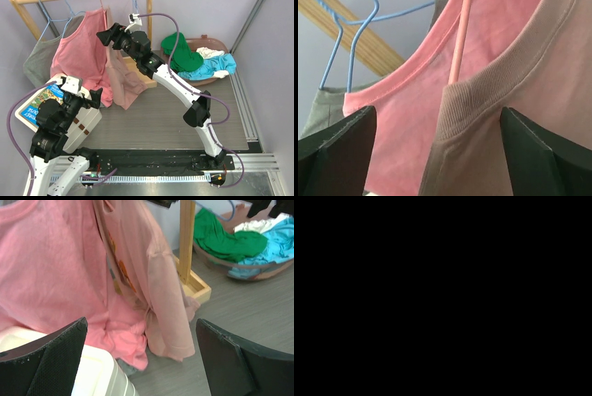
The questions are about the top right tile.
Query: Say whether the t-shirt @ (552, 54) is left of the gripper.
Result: no
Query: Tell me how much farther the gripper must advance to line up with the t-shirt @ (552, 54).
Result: 31 millimeters more.
